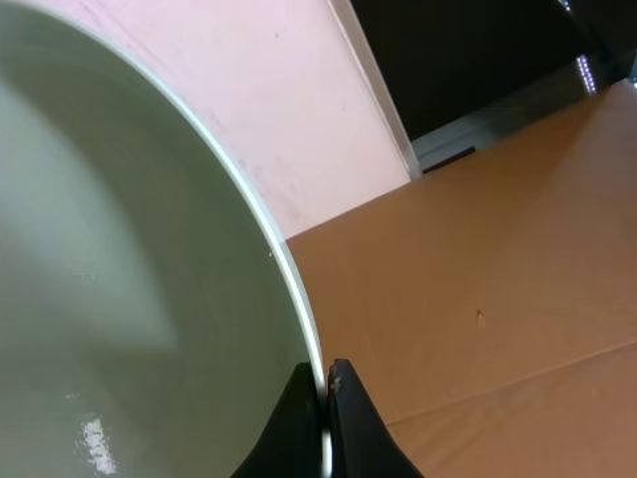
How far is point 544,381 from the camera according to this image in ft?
2.102

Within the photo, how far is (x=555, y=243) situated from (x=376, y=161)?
325 millimetres

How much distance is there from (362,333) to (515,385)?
25.9cm

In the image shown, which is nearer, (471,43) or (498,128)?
(471,43)

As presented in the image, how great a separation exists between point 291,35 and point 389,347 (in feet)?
1.713

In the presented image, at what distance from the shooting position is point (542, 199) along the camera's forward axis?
2.400ft

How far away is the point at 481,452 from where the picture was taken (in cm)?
64.9

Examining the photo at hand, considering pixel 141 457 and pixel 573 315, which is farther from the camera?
pixel 573 315

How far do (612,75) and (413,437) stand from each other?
750mm

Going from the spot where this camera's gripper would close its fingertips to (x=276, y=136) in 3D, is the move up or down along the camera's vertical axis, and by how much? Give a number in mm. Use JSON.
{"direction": "up", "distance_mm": 192}

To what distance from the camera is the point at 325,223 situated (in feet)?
2.955

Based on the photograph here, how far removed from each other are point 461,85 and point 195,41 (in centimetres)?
46.6

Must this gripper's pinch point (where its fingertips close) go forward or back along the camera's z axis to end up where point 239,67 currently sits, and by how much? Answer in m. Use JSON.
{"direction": "forward", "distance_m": 0.439}

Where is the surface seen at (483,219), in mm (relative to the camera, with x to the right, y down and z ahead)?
(291, -34, 762)

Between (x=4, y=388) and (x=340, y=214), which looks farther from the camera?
(x=340, y=214)

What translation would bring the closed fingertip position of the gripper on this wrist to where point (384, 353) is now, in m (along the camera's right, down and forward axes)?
(0.117, 0.167, 0.665)

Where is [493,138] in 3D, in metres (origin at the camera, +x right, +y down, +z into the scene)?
(0.326, -0.188, 0.808)

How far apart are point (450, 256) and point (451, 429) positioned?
282mm

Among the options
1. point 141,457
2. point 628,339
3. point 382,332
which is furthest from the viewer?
point 382,332

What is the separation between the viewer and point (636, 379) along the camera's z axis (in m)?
0.595

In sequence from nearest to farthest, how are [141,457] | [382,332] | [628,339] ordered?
1. [141,457]
2. [628,339]
3. [382,332]

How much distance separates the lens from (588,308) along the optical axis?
0.647m

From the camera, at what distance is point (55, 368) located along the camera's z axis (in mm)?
131

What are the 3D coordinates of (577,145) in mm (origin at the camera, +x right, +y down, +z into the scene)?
(447, -162, 744)

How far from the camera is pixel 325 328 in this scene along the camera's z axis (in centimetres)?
82.2

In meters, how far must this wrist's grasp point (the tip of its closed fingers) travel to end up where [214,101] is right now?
0.537

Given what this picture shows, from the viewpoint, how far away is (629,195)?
67.9 cm
